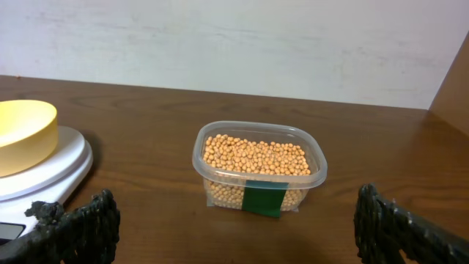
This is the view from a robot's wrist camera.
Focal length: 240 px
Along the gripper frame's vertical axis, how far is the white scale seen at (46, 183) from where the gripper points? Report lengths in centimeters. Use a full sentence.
The up/down offset of the white scale seen at (46, 183) from the tool axis, in the gripper frame, is 9.3 centimeters down.

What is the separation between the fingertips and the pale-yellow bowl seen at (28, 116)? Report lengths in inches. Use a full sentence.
The pale-yellow bowl seen at (28, 116) is located 14.0 inches from the end effector's fingertips.

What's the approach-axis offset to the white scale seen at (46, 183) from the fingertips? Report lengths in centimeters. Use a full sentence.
Only counting the approach direction, the white scale seen at (46, 183) is forward of the fingertip plane by 14.3 centimeters.

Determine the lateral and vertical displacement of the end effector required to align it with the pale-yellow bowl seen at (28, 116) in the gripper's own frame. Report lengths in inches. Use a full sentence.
To center the pale-yellow bowl seen at (28, 116) on the tool axis, the gripper moves 10.9 inches to the left and 1.7 inches down.

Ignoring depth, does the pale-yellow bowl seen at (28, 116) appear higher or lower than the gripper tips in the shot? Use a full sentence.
The pale-yellow bowl seen at (28, 116) is higher in the shot.

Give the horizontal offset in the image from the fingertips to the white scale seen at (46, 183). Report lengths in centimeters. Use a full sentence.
The TCP must translate sideways to align with the white scale seen at (46, 183), by 21.0 centimeters to the left.

